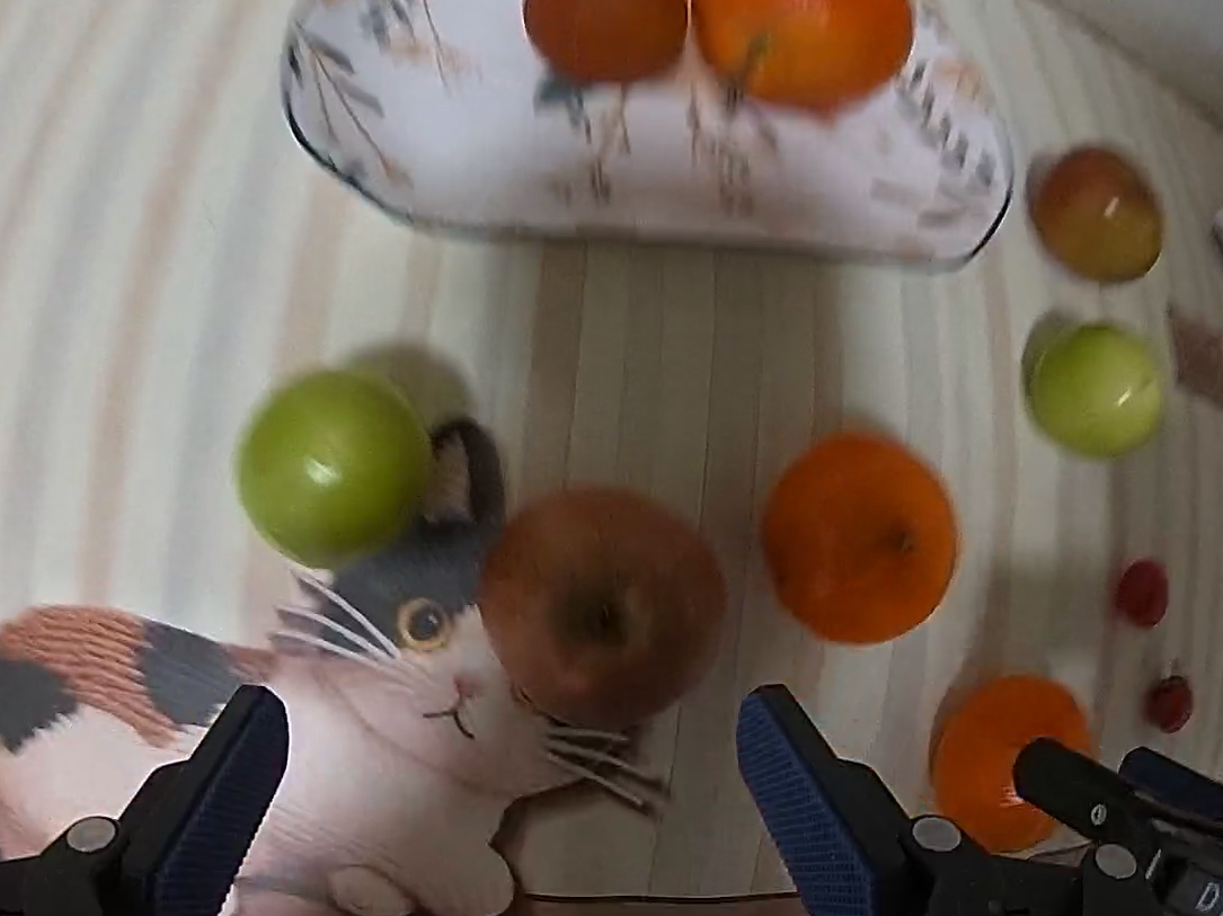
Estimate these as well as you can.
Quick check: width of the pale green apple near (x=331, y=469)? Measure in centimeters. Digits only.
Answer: 4.9
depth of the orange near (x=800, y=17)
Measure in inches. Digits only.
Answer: 6.3
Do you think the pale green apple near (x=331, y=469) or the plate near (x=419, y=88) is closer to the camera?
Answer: pale green apple
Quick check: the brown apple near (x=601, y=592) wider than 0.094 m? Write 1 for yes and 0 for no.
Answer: 0
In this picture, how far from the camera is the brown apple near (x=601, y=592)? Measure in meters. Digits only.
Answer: 0.152
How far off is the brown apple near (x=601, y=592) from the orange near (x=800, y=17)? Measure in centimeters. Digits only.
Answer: 18.3
